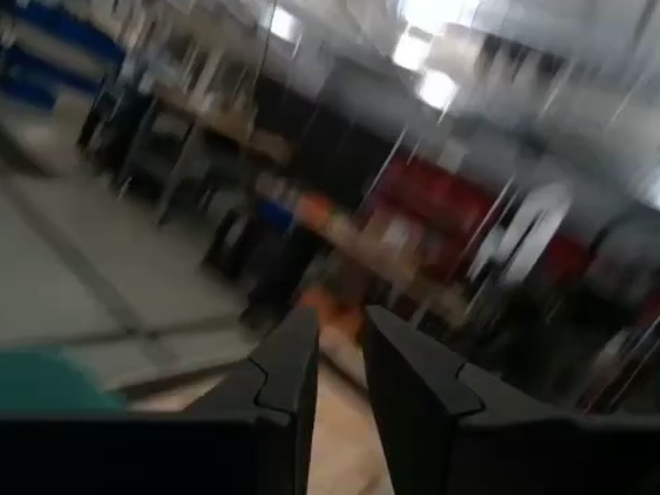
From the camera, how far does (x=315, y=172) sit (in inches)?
162.24

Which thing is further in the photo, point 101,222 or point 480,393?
point 101,222

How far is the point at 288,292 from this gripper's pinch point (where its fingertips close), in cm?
326.5

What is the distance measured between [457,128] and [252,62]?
196.0 centimetres

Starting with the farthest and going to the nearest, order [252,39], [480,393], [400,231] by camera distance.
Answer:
[252,39], [400,231], [480,393]

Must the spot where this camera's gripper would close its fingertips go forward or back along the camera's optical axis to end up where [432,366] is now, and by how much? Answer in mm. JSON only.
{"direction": "back", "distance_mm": 36}

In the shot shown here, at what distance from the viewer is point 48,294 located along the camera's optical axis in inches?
81.38

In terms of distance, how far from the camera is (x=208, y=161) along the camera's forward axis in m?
4.03

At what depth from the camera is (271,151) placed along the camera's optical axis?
403.4 centimetres

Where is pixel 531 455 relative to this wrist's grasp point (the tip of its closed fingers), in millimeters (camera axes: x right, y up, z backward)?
(16, 0, 66)

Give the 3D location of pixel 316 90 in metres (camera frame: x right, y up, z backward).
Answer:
(-0.125, 1.433, -4.060)

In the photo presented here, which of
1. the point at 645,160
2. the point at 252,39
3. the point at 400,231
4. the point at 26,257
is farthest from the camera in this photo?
the point at 252,39

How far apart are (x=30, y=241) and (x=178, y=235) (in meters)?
1.40

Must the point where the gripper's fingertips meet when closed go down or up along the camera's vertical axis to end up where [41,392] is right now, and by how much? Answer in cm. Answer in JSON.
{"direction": "down", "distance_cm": 9.9}

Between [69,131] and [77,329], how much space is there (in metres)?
3.79

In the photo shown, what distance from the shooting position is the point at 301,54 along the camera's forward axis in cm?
407.2

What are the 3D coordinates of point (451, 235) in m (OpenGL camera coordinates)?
(1.059, 0.102, -3.969)

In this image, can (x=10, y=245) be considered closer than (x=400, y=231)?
Yes

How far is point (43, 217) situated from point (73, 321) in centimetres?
112.2

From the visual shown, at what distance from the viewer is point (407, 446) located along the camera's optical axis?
0.08m

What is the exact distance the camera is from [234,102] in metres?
4.18

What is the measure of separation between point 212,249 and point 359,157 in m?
1.56

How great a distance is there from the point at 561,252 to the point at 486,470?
4186 millimetres

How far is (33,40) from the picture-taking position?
430.6cm

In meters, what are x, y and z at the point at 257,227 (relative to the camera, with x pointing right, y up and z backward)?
(-0.543, 0.149, -3.305)

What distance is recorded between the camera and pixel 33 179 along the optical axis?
3191 millimetres

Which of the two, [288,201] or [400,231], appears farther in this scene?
[288,201]
